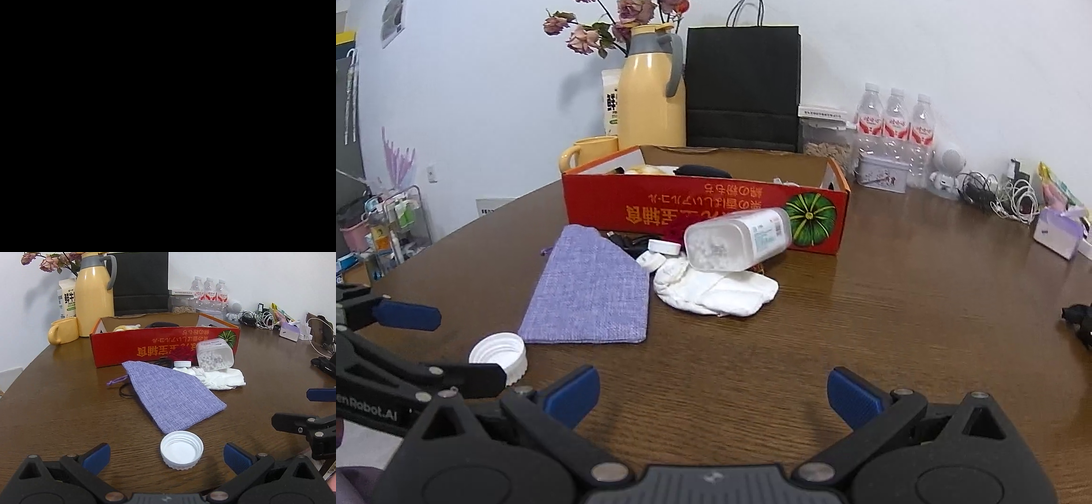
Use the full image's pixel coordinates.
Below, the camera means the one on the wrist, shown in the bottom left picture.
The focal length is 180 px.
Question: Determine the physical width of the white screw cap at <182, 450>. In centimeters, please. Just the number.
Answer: 4.1

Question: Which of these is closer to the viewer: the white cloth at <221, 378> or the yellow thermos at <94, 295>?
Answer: white cloth

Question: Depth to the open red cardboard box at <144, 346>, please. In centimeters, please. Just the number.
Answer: 33.7

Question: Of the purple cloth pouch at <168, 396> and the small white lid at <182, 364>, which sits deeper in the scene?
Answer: small white lid

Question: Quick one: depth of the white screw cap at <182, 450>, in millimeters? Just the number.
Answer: 167

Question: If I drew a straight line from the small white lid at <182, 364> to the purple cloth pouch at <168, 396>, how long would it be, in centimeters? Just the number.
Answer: 8.6

